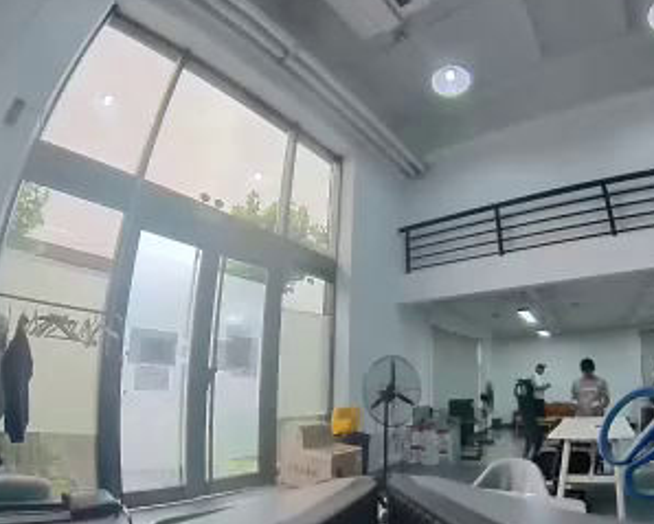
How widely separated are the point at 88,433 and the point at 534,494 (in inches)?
111.34

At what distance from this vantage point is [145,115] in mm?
2927

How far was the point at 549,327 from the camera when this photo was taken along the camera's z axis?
5234mm

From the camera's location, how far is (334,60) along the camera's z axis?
448.9 centimetres

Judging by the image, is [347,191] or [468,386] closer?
[347,191]

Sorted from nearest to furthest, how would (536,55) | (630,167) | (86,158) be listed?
1. (86,158)
2. (630,167)
3. (536,55)

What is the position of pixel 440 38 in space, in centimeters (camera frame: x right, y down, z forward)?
(144.5, -311.5, 398.7)

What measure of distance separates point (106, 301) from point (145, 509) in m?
1.68

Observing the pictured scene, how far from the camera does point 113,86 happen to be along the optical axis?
8.888 feet

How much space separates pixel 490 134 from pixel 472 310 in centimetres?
286.8

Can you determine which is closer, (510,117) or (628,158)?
(628,158)

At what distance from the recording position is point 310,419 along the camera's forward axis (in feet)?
11.42

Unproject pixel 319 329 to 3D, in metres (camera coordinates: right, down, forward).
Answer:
(-0.100, 0.816, 3.908)

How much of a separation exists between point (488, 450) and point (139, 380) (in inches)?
203.16

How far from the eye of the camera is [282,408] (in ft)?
10.69

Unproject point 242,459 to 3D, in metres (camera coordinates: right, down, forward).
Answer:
(-0.859, 1.871, 2.819)

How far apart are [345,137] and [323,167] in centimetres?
53.0

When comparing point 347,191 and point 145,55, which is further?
point 347,191

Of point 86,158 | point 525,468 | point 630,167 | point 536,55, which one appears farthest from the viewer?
point 536,55

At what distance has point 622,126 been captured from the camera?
323.1cm

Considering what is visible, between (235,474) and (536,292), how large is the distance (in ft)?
14.43

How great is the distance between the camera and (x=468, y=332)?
18.890 ft

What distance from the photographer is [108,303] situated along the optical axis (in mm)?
2394
